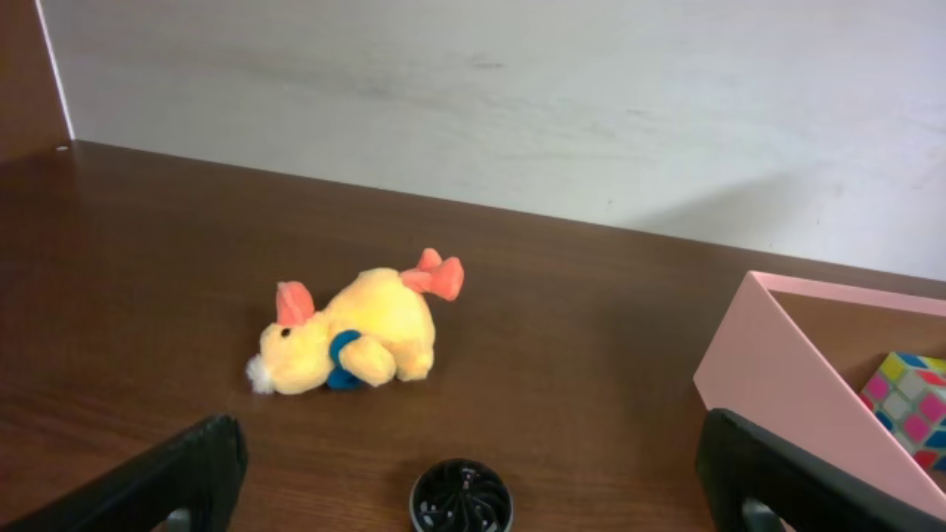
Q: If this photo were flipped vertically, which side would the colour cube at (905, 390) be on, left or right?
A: Right.
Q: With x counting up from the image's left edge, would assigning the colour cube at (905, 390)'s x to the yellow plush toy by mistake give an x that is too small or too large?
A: Too large.
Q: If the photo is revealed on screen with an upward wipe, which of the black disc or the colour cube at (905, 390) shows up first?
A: The black disc.
